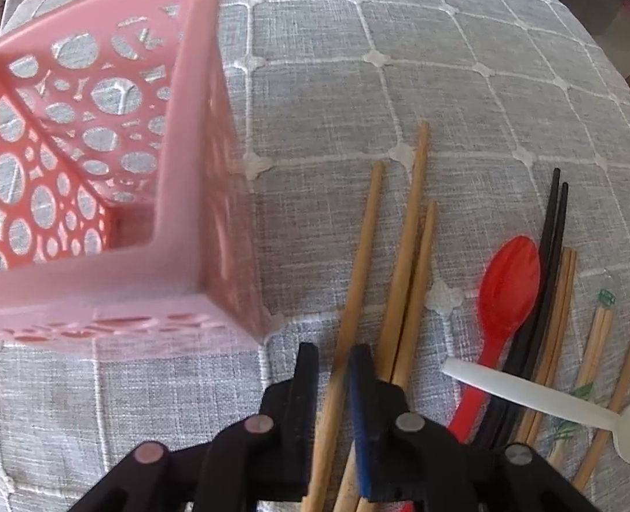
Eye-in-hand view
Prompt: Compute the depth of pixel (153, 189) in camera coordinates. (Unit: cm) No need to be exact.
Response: About 13 cm from the camera.

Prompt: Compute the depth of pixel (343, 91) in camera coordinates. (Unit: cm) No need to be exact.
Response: About 17 cm from the camera.

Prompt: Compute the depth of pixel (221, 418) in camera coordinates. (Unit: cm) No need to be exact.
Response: About 12 cm from the camera.

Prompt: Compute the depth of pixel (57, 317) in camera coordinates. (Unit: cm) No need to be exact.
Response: About 5 cm from the camera.

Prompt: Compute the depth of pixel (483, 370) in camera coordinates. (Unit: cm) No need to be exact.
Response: About 11 cm from the camera.

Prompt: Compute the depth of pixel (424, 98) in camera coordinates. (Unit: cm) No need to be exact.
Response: About 17 cm from the camera.

